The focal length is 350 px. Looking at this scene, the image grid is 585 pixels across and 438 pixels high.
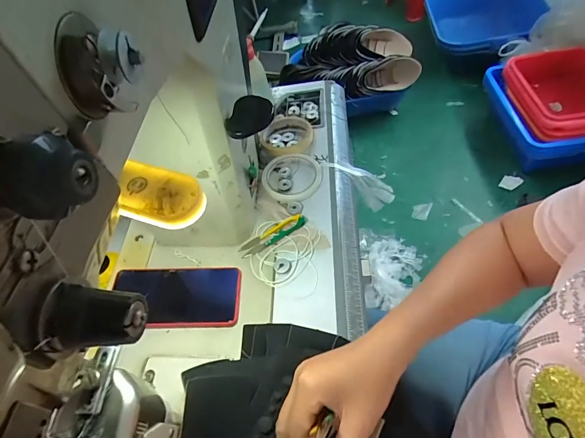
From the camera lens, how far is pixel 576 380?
0.675ft

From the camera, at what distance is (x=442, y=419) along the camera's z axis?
18.08 inches

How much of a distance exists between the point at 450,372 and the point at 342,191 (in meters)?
0.297

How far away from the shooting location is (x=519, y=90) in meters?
1.325

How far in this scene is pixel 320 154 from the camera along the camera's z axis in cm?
59.0

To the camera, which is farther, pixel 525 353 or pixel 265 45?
pixel 265 45

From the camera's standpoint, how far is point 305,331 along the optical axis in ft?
1.320

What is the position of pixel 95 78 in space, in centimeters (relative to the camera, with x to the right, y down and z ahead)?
(-7.7, -5.5, 13.7)

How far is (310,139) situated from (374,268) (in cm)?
74.8

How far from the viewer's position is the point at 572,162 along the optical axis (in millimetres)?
1167

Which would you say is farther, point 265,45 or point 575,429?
point 265,45

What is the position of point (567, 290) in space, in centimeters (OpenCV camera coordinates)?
(18.3, 4.8, 23.5)

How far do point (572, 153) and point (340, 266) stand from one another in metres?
1.130

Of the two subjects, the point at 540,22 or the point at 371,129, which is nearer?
the point at 540,22

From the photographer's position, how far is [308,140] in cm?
60.8

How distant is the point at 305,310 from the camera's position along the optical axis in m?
0.432

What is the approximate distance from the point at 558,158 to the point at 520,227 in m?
1.050

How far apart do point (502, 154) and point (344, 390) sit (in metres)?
1.380

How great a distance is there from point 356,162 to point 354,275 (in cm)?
109.2

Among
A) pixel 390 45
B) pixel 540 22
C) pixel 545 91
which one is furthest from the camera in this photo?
pixel 390 45

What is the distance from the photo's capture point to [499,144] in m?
1.370

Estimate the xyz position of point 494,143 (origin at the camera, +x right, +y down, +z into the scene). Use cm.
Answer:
(79.3, -29.6, 138.5)

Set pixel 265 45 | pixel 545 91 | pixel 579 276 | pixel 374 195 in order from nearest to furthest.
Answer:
pixel 579 276, pixel 374 195, pixel 545 91, pixel 265 45
